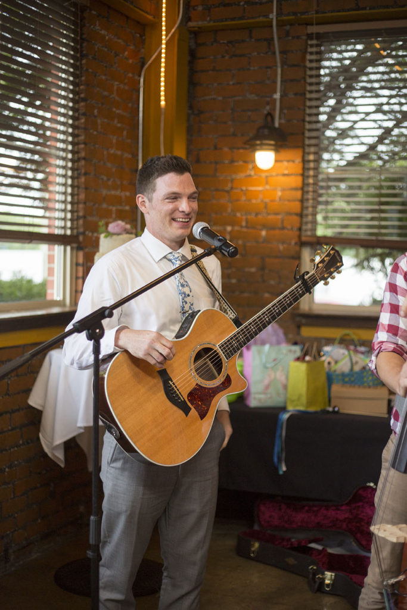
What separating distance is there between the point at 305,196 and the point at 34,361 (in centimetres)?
195

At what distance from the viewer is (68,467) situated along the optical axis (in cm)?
342

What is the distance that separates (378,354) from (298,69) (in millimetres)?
2715

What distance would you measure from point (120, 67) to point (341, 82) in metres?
1.33

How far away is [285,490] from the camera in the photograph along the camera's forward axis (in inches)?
126

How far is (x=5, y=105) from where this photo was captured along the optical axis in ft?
9.99

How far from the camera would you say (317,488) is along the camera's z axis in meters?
3.14

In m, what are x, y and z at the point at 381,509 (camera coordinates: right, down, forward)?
(0.44, 0.51, 1.62)

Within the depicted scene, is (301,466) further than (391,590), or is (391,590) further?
(301,466)

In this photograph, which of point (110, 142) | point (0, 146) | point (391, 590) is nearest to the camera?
point (391, 590)

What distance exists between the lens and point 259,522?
3268 millimetres

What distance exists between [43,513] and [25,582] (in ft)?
1.36

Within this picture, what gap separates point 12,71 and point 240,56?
1592mm

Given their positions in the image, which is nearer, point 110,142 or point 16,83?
point 16,83

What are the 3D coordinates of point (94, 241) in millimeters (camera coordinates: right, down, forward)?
(-608, -354, 3631)

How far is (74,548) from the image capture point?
127 inches

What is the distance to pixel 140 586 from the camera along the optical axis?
9.21 feet

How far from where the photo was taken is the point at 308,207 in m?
4.06

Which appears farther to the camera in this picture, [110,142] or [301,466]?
[110,142]

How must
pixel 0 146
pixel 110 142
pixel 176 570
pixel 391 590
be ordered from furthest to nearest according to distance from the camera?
pixel 110 142 → pixel 0 146 → pixel 176 570 → pixel 391 590

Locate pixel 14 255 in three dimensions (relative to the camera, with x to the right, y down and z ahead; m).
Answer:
(-0.92, -0.24, 3.19)

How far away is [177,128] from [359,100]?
3.64 feet

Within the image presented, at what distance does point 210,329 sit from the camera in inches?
80.5
